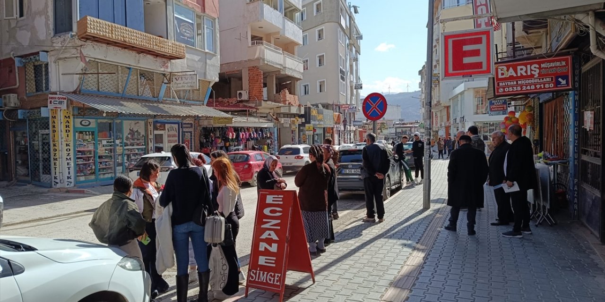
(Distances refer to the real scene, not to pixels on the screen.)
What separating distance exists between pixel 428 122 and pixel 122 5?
1353 cm

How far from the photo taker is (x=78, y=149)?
51.6 ft

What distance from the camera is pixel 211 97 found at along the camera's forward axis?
30828mm

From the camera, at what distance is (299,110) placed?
32781 mm

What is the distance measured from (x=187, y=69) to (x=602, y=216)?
18.9 m

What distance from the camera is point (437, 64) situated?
5338 centimetres

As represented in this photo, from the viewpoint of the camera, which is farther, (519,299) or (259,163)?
(259,163)

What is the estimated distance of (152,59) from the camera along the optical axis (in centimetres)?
1838

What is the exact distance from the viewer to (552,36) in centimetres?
881

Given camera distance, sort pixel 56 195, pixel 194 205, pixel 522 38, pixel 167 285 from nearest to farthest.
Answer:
1. pixel 194 205
2. pixel 167 285
3. pixel 522 38
4. pixel 56 195

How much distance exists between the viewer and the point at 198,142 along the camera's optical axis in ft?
72.1

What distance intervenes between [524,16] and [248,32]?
978 inches

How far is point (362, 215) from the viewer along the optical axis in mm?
9555

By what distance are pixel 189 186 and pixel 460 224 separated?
19.4 ft

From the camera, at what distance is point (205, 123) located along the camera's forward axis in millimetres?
21500

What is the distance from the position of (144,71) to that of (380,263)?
638 inches

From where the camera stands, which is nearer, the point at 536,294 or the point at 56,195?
the point at 536,294

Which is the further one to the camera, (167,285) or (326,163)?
(326,163)

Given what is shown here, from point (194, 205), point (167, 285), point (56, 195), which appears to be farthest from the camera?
point (56, 195)

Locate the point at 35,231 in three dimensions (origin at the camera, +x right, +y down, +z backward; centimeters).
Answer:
(-591, 178, -901)

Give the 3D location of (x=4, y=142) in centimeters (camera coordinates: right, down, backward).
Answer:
(-1274, -35, -1745)

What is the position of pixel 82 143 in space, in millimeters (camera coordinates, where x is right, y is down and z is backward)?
(-8579, -286, -15891)

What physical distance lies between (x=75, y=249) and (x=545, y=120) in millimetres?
11954
